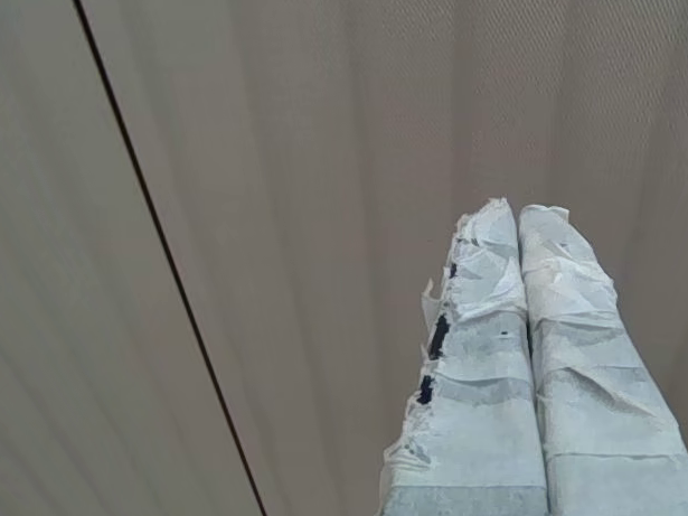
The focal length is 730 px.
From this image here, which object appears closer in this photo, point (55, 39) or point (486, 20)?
point (486, 20)

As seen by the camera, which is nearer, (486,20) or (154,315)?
(486,20)

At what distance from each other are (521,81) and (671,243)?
0.121 meters

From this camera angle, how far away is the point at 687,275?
35.6 cm

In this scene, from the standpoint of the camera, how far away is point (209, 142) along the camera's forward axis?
34.2 centimetres

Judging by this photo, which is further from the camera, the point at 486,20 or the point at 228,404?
the point at 228,404

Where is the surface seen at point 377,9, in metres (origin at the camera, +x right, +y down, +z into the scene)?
(0.015, -0.097, 0.288)

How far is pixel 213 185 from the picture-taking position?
35.9cm

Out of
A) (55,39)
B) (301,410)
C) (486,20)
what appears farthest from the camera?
(301,410)

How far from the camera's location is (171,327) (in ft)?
1.432

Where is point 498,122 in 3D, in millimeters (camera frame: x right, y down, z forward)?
(69, -59, 312)

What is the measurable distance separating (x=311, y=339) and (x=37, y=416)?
220mm

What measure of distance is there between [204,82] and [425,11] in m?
0.100

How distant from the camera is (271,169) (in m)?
0.348

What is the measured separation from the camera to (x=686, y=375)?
409 mm

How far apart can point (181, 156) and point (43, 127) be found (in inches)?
2.43

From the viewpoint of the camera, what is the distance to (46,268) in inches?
16.43

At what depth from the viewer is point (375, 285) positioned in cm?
39.0

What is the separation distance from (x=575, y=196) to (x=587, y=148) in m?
0.028

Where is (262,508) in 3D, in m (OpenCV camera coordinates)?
(-0.061, 0.198, 0.582)

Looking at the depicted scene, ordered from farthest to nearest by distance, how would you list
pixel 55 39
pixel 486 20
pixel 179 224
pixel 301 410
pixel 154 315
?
pixel 301 410 > pixel 154 315 > pixel 179 224 > pixel 55 39 > pixel 486 20

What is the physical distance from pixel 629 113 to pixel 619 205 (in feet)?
0.166

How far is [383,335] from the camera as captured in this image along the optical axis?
0.417 meters
